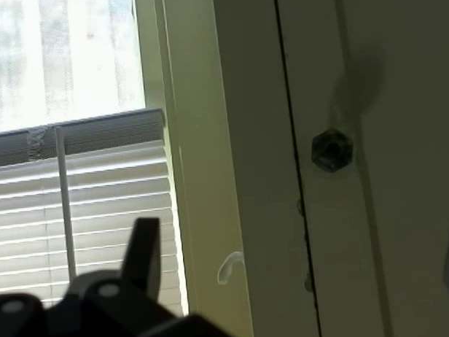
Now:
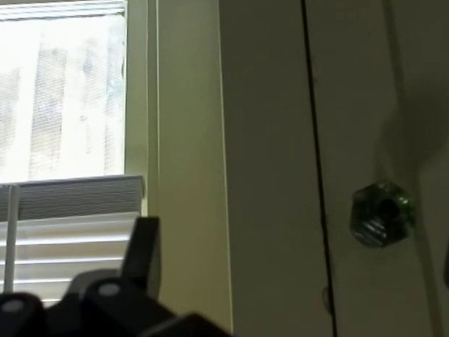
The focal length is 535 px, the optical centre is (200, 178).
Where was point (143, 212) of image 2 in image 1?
[166, 139]
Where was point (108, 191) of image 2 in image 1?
[136, 124]
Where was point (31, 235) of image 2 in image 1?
[79, 166]
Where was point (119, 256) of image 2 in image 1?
[150, 176]
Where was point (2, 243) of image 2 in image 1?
[55, 174]
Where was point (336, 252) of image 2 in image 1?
[305, 176]
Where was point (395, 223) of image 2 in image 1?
[339, 156]
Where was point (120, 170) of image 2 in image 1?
[141, 102]
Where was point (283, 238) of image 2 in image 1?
[269, 170]
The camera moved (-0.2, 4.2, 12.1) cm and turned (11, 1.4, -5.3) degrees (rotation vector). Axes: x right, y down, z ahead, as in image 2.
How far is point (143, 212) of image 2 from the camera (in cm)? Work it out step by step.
Same point in image 1: (166, 139)
Lens distortion: small
Without the rotation = (166, 139) rotated by (-11, -1.4, 5.3) degrees = (152, 238)
Disparity in y = 238 − 212 = 26 px
Pixels from centre = 238 − 178 = 60 px
Depth = (focal length × move down − pixels from centre × move ahead) / disparity = (535 × 4.2 − 60 × 12.1) / 26 = (2247 − 726) / 26 = 1521 / 26 = 58.5 cm
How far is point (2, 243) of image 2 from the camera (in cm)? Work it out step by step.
Same point in image 1: (55, 174)
Lens distortion: small
Without the rotation = (55, 174) rotated by (-11, -1.4, 5.3) degrees = (35, 264)
Disparity in x = 35 − 2 = 33 px
Pixels from centre = 35 − 200 = -165 px
Depth = (focal length × move right − pixels from centre × move ahead) / disparity = (535 × (-0.2) − (-165) × 12.1) / 33 = (-107 − (-1996.5)) / 33 = 1889.5 / 33 = 57.3 cm
